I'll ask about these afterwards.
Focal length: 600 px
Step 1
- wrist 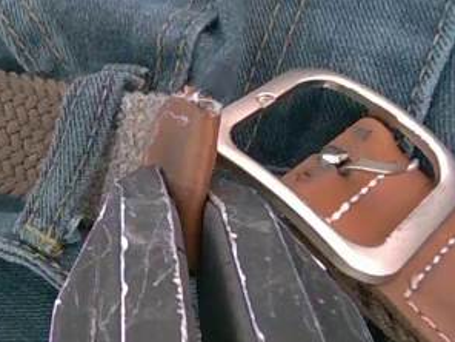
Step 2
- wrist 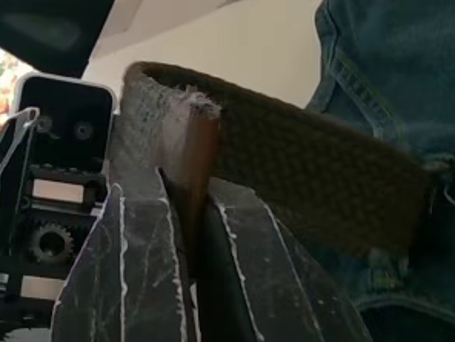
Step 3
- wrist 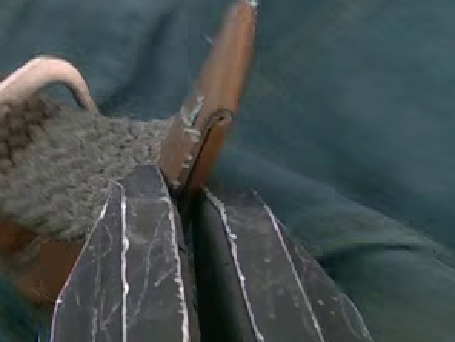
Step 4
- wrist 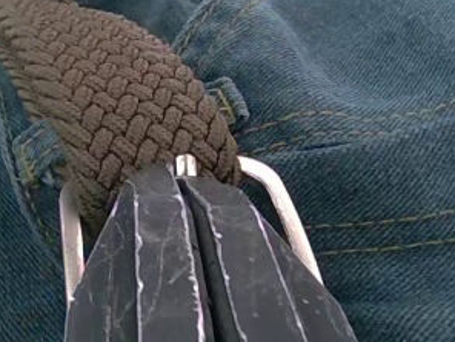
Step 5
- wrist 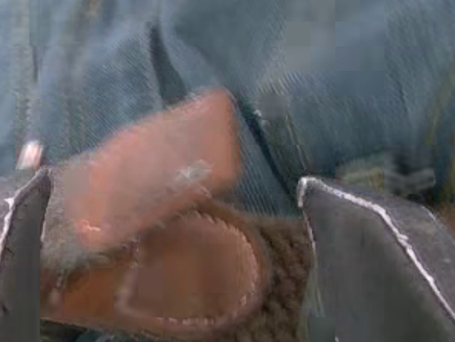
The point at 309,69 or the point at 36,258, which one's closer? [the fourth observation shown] point at 36,258
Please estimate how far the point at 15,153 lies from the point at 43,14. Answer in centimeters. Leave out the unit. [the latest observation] 7.0
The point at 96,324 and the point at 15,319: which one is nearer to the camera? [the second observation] point at 96,324
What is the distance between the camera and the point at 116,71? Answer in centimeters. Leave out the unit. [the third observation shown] 20.5
